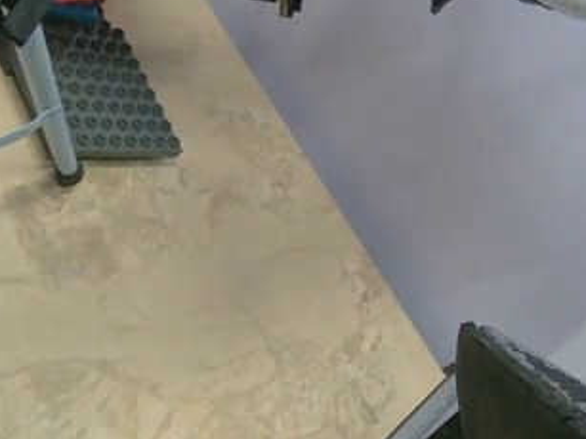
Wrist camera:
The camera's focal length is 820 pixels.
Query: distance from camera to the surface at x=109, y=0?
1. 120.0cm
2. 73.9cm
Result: 2
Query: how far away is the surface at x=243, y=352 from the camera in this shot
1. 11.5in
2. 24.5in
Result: 2
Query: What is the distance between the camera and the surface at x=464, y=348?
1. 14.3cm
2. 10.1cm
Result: 1
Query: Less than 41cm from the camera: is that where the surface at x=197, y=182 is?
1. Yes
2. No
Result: 2
